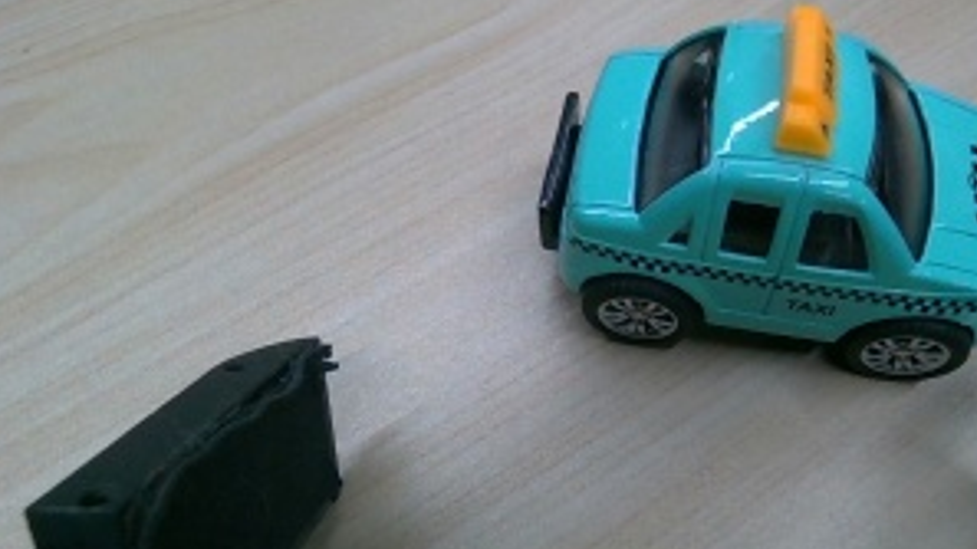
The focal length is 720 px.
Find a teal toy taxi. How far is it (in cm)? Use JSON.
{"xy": [784, 195], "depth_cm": 8.6}
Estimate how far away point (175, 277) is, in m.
0.115
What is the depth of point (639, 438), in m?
0.103
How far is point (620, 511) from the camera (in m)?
0.098
